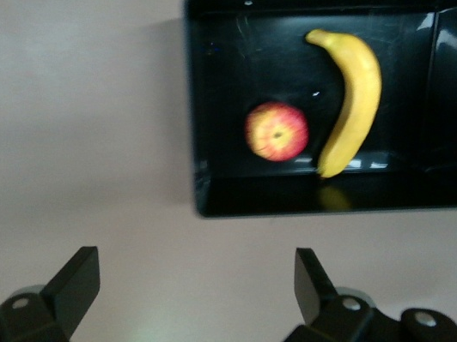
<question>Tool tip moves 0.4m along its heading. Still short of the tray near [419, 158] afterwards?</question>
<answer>Nope</answer>
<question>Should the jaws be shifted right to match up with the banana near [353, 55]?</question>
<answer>Yep</answer>
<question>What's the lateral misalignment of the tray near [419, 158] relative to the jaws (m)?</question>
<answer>0.288m to the right</answer>
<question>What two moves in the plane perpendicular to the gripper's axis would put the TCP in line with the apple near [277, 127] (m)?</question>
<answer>0.078m to the right, 0.057m up</answer>
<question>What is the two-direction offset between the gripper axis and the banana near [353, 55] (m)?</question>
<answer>0.170m to the right, 0.142m up</answer>
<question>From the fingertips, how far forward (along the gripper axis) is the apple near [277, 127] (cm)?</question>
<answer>~22.5cm</answer>
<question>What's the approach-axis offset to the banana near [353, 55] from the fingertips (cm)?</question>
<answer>~24.1cm</answer>
